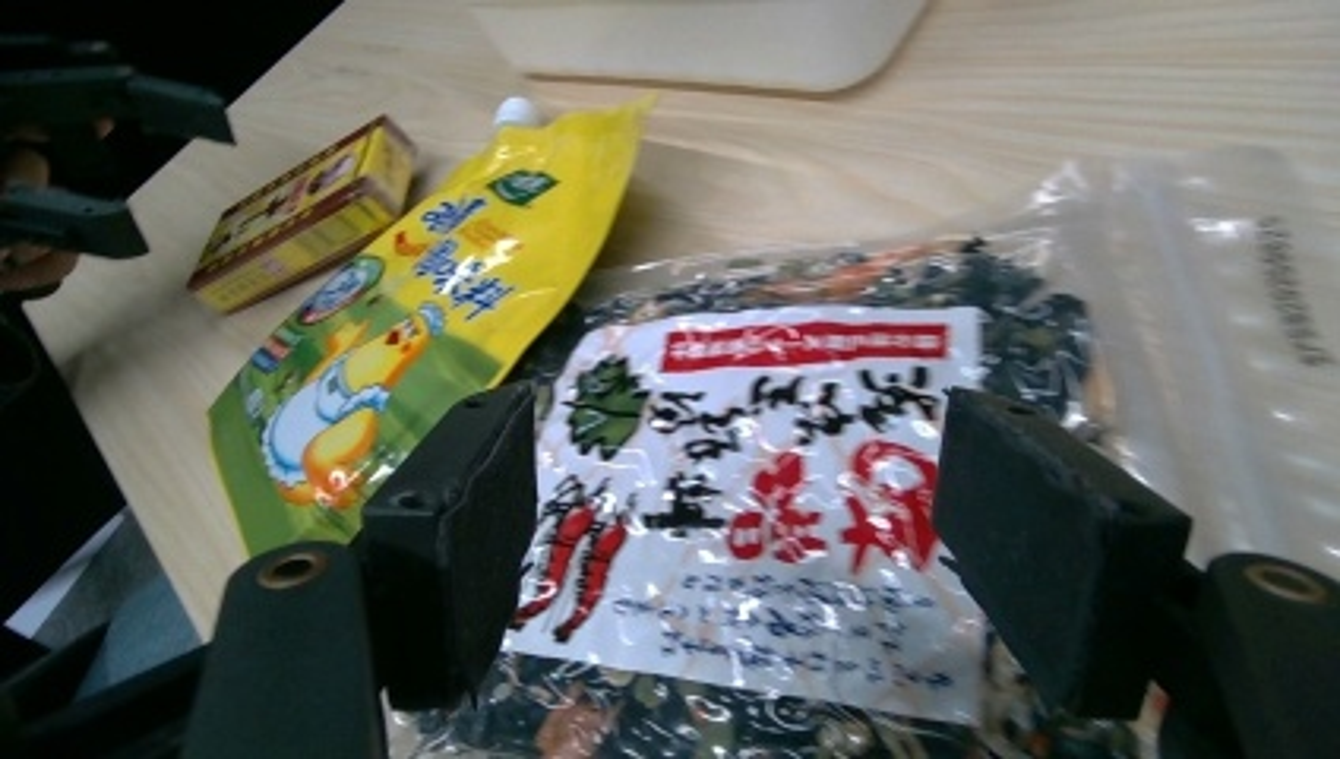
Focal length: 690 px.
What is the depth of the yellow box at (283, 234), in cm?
34.8
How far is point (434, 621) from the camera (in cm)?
6.8
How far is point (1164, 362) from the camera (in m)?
0.156
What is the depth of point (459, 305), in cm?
23.7
